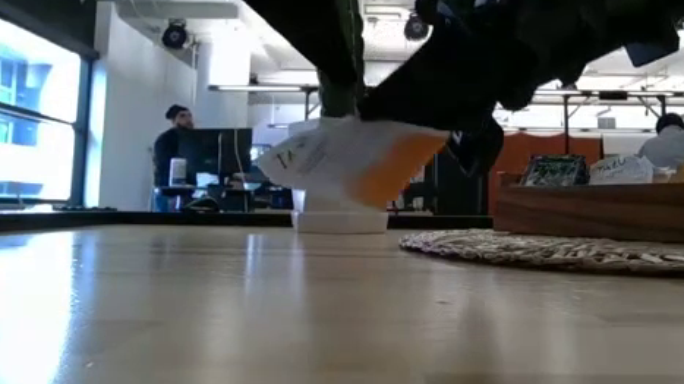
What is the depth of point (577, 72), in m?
0.307
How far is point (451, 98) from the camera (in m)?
0.264
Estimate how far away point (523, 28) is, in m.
0.267
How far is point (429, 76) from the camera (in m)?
0.262
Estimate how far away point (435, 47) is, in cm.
27.1
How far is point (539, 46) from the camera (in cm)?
26.3
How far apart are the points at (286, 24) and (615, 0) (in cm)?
19.5
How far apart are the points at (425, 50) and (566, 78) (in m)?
0.103
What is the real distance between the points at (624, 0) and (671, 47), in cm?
5.1
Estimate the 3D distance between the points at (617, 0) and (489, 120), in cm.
10.6
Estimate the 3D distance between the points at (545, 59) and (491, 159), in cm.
8.9
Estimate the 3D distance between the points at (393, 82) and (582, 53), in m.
0.119
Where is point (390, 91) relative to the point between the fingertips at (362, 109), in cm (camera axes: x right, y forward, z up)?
1.5, -0.4, 0.9
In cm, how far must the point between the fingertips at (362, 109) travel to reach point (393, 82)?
2.2
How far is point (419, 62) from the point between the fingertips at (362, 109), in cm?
4.1
